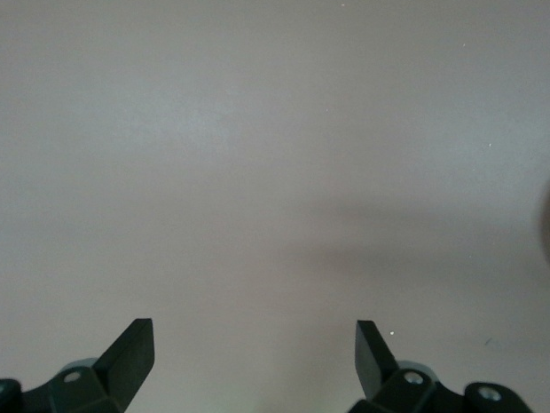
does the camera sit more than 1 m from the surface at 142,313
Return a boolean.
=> false
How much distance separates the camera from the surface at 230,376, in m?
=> 0.69 m
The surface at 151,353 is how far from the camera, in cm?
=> 15 cm
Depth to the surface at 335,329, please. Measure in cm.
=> 67 cm
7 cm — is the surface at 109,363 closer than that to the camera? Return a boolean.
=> false
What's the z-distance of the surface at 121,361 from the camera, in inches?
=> 5 in
